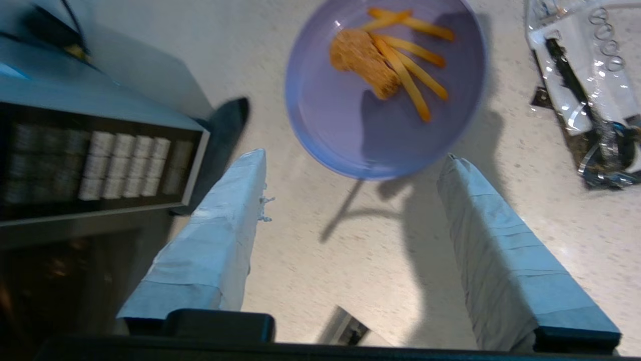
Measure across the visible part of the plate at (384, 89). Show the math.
Actual size: about 19.1 cm
Endpoints: (285, 89), (483, 89)
Size in pixels = 483 - 285 = 198 px
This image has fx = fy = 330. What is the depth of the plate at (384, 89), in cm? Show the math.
Depth = focal length * actual size / size in pixels = 330 * 19.1 / 198 = 31.8 cm
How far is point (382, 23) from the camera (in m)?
0.30
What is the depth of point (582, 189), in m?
0.26
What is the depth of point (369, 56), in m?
0.30
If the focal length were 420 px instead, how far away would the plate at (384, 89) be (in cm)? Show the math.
Depth = focal length * actual size / size in pixels = 420 * 19.1 / 198 = 40.5 cm
